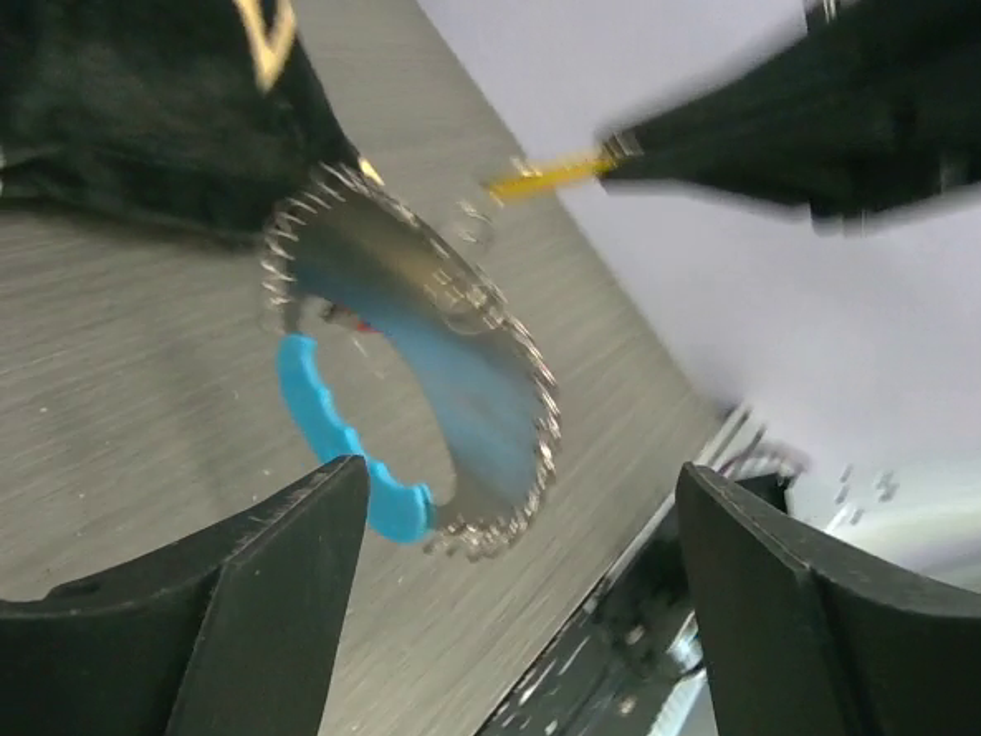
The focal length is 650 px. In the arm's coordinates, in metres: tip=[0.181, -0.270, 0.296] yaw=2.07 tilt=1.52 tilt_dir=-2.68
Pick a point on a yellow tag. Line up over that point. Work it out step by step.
Yellow tag: at (270, 45)
Spot straight below the gripper: (229, 694)
Error right in the picture ≈ -0.097 m, after correcting for the viewing angle (in raw pixels, the point is right of the landing spot)
Error up in the picture ≈ 0.313 m
Picture right, in the arm's axes = (cos(yaw), sin(yaw)) = (cos(2.07), sin(2.07)) = (-0.479, 0.878)
Picture up, in the arm's axes = (-sin(yaw), cos(yaw)) = (-0.878, -0.479)
Move = error right × picture right + error up × picture up = -0.097 × (-0.479, 0.878) + 0.313 × (-0.878, -0.479) = (-0.228, -0.235) m
Goal = tip + move = (0.181, -0.270) + (-0.228, -0.235) = (-0.047, -0.505) m
Distance to move = √((-0.228)² + (-0.235)²) = 0.327 m
Lined up before moving (within 0.02 m)? 0.327 ≥ 0.02, so no
